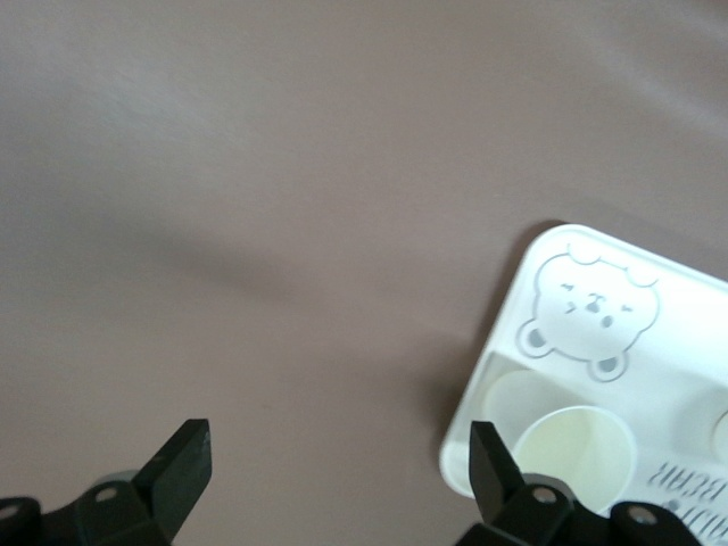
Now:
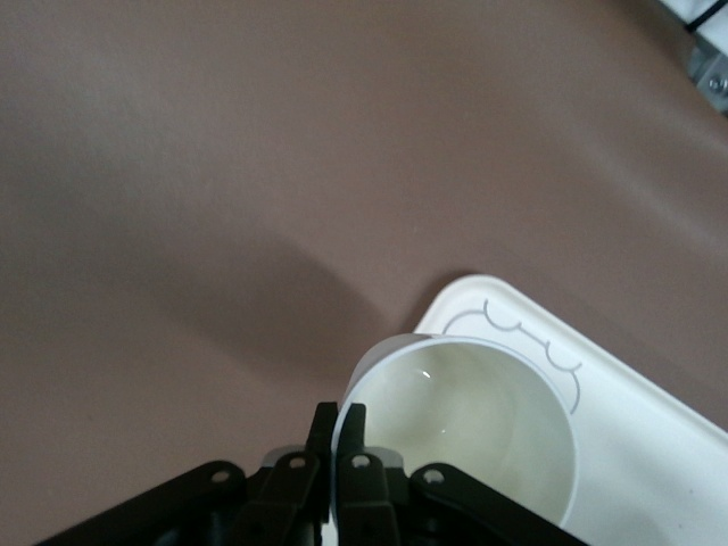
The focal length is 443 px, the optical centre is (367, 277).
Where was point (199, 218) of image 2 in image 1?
[312, 230]
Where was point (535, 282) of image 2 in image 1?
[608, 217]
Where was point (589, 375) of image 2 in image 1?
[666, 286]
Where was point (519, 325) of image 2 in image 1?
[599, 258]
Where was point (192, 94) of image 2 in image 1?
[279, 121]
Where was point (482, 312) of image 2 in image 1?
[566, 254]
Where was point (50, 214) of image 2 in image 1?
[191, 255]
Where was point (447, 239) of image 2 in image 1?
[526, 197]
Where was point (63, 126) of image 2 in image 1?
[179, 178]
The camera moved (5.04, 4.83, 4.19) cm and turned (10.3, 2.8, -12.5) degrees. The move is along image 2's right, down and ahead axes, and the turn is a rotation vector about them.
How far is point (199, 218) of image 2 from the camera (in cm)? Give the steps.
Match in image 1: (312, 230)
Lens distortion: small
Without the rotation = (312, 230) rotated by (-10.3, -2.8, 12.5) degrees = (293, 296)
Disparity in x = 293 - 199 = 94 px
Pixels from centre = 293 - 367 = -74 px
Depth = (focal length * move right - pixels from centre * move ahead) / disparity = (443 * 5.04 - (-74) * 4.19) / 94 = (2232.72 - (-310.06)) / 94 = 2542.78 / 94 = 27.1 cm
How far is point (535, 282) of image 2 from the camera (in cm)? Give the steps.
Match in image 1: (608, 217)
Lens distortion: small
Without the rotation = (608, 217) rotated by (-10.3, -2.8, 12.5) degrees = (580, 347)
Disparity in y = 347 - 282 = 65 px
Pixels from centre = 347 - 277 = 70 px
Depth = (focal length * move down - pixels from centre * move ahead) / disparity = (443 * 4.83 - 70 * 4.19) / 65 = (2139.69 - 293.3) / 65 = 1846.39 / 65 = 28.4 cm
